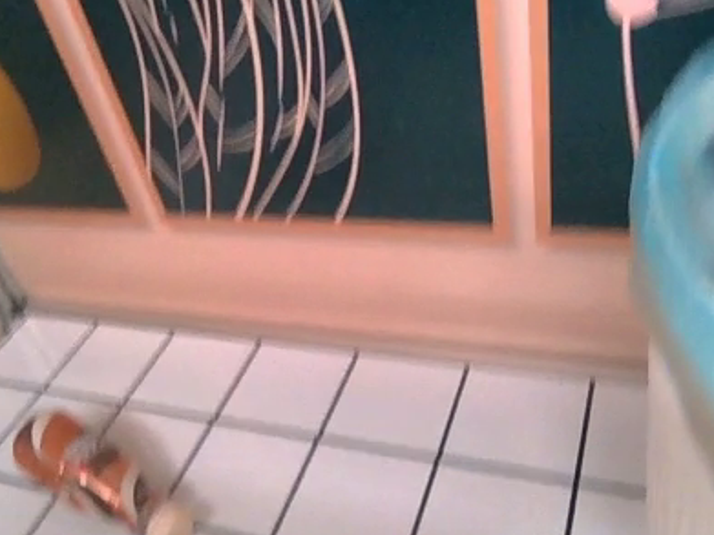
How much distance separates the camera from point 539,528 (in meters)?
0.48

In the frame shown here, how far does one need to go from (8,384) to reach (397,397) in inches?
15.69

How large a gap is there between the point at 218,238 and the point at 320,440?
220mm

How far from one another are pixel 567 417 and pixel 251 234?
1.030ft

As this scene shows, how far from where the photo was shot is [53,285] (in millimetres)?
816

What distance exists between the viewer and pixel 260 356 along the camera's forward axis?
66.7cm

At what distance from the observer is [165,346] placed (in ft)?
2.31

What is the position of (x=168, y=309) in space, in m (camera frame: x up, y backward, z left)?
(-0.044, -0.749, 0.198)

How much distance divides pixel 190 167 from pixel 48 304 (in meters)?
0.31

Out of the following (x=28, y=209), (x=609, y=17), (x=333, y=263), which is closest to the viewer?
(x=609, y=17)

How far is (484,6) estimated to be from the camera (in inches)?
18.32

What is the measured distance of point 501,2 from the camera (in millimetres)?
462

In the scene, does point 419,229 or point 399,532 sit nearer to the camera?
point 399,532

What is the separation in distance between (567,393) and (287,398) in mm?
230

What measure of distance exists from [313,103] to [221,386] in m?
0.26

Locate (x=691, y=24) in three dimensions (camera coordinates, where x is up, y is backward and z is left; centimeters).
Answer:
(13.9, -43.5, -19.1)

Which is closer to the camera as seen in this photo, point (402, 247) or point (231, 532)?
point (231, 532)

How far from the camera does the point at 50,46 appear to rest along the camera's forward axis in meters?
0.60

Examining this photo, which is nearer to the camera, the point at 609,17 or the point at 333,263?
the point at 609,17

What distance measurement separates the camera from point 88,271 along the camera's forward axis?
77.6cm

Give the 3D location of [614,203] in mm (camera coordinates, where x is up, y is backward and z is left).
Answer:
(44, -520, -180)

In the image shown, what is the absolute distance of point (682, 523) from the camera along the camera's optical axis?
28.3 cm

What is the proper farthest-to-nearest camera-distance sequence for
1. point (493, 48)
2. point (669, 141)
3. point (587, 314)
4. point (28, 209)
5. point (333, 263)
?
point (28, 209) > point (333, 263) > point (587, 314) > point (493, 48) > point (669, 141)
